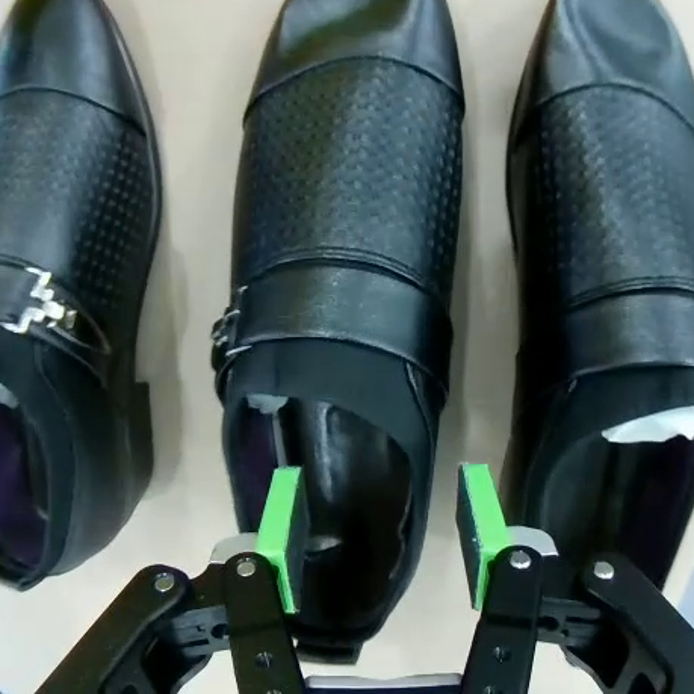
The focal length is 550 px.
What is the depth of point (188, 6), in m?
0.201
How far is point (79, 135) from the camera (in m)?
0.181
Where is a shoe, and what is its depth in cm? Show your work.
Location: (345, 195)
Edges: (229, 305), (450, 320)
Size in the image = √((450 − 229)² + (320 − 305)²) = 222 px
True size ≈ 6.8 cm
Distance = focal length × true size / size in the image = 550 × 6.8 / 222 = 16.8 cm
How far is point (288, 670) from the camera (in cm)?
7.2
